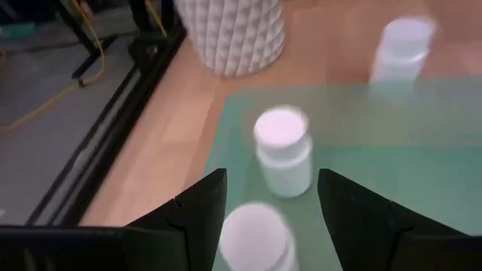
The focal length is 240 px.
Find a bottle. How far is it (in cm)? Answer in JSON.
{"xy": [283, 140], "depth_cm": 16.1}
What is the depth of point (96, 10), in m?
3.019
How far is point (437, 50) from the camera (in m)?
0.281
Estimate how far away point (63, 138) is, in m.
1.703
